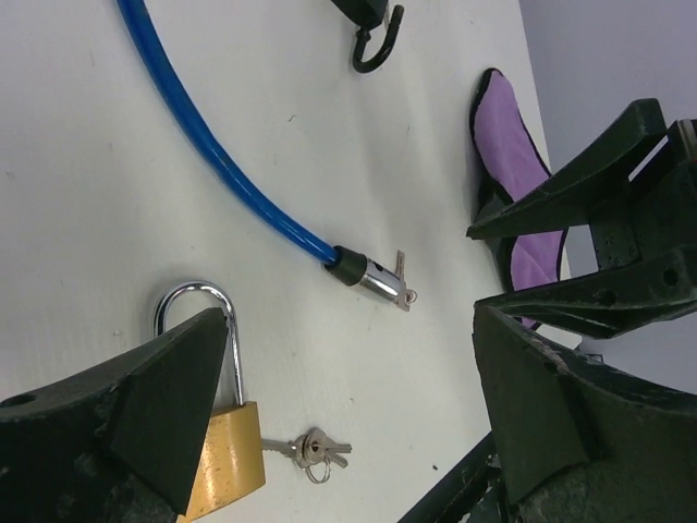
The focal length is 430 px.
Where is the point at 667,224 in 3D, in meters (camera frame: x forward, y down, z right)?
(0.199, -0.017, 0.148)

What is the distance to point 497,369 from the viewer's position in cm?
12.2

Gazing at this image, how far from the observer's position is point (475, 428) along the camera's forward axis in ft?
1.353

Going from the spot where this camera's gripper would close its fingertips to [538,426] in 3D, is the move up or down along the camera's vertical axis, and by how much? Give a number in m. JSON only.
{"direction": "down", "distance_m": 0.018}

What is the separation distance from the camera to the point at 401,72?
39.6cm

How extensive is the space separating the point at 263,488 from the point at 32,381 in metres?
0.134

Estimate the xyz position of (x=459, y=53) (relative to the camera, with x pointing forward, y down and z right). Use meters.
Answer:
(0.484, -0.237, 0.119)

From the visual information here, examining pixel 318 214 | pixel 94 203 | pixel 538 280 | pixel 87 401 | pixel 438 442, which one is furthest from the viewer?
pixel 538 280

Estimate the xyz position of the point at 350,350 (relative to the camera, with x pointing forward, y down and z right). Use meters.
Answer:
(0.306, 0.064, -0.004)

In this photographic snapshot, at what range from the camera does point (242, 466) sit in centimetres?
21.8

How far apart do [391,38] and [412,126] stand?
0.278 ft

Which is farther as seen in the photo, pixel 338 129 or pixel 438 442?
pixel 438 442

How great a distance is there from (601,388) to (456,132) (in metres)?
0.417

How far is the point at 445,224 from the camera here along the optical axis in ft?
1.369

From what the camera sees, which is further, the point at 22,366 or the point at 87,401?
the point at 22,366

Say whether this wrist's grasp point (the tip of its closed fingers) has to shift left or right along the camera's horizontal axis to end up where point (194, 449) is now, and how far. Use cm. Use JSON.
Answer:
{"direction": "left", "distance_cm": 4.2}

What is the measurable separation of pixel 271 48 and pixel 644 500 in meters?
0.306

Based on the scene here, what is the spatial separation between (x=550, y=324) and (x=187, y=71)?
0.260 meters

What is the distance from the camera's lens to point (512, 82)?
0.587 metres

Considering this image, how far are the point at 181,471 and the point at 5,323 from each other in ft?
0.390

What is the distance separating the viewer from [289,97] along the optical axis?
294mm

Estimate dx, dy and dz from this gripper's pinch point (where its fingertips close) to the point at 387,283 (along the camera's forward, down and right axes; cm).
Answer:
(16.0, -0.2, 2.6)

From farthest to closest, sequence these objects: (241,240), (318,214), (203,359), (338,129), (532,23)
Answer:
(532,23) > (338,129) > (318,214) > (241,240) > (203,359)

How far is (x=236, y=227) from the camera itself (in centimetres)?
25.2

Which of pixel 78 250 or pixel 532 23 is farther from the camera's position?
pixel 532 23

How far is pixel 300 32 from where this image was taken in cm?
30.9

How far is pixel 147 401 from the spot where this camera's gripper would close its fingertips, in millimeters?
73
